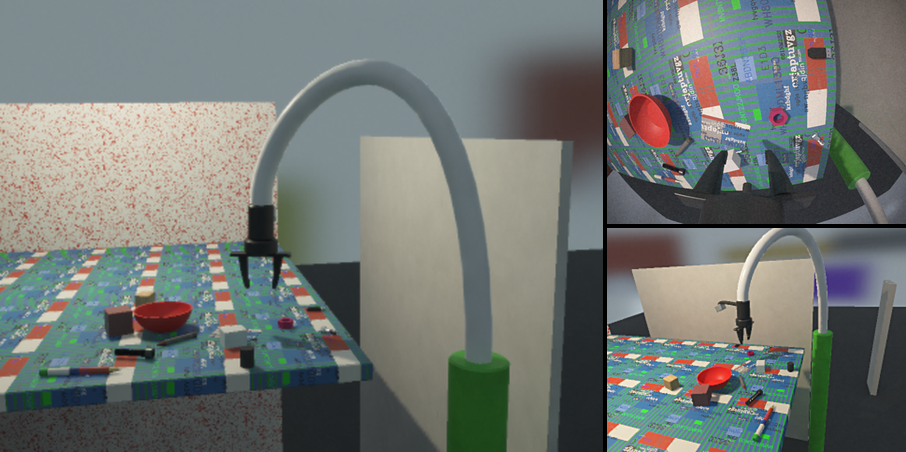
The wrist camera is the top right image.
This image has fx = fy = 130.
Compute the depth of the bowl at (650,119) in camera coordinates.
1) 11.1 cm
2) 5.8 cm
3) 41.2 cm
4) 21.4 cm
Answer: 4
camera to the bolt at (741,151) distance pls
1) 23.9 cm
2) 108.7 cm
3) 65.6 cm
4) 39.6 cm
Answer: 1
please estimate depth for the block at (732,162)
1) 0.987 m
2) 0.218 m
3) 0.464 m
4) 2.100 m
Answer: 2
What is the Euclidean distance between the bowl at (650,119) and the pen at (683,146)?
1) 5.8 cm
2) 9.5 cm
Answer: 2
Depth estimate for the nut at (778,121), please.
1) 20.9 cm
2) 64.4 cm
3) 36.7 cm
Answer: 1
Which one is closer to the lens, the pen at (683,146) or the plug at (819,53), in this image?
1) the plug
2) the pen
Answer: 1
